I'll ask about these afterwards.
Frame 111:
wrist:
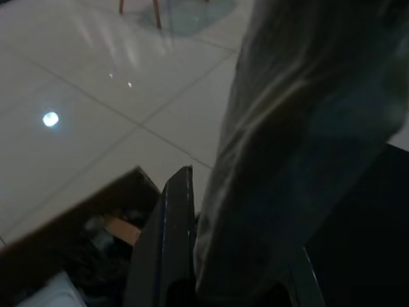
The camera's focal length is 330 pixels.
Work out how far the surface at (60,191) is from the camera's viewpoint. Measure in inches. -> 39.0 inches
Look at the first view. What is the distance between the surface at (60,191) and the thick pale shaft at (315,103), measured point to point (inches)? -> 41.1 inches
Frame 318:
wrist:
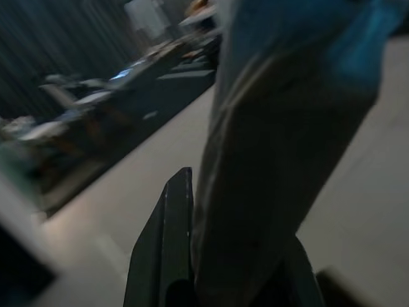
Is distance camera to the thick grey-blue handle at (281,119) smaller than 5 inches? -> Yes
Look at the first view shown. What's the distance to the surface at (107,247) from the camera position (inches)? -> 29.3 inches
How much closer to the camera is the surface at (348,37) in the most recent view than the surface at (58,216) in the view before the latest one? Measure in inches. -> 27.2 inches
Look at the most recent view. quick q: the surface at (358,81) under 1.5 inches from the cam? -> No
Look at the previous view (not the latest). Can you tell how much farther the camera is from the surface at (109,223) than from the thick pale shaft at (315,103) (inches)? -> 28.6 inches
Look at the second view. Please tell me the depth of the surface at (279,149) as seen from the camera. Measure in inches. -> 2.5 inches
